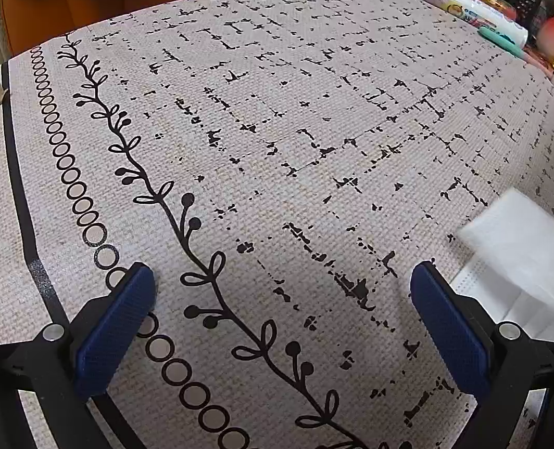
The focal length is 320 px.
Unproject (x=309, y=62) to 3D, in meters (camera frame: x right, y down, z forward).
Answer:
(0.024, -0.120, 0.217)

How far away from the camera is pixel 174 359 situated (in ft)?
0.350

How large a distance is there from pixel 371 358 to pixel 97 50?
26.8 cm

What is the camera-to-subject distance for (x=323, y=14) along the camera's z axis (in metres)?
0.276

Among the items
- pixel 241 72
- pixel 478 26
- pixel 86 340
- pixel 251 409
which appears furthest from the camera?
pixel 478 26

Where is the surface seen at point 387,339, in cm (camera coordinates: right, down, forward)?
(4.5, 5.0, 12.3)

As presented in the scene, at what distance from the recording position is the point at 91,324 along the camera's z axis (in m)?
0.076

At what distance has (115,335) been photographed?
84mm

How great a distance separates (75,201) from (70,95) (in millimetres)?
88

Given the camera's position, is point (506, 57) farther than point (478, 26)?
No

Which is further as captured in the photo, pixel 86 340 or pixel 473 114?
pixel 473 114

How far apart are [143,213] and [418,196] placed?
0.464 feet

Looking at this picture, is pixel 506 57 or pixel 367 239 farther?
pixel 506 57

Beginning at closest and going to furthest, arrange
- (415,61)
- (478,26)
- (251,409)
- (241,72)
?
(251,409), (241,72), (415,61), (478,26)

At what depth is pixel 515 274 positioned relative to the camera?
142mm

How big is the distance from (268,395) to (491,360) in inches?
2.99

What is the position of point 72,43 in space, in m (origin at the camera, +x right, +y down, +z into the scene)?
(-0.174, -0.143, 0.195)

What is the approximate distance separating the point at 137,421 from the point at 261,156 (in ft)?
0.442

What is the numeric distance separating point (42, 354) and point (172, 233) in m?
0.080

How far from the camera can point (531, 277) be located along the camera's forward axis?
13.9cm

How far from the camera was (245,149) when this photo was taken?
6.39 inches

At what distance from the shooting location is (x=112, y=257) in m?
0.121

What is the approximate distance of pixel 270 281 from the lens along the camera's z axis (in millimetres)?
129
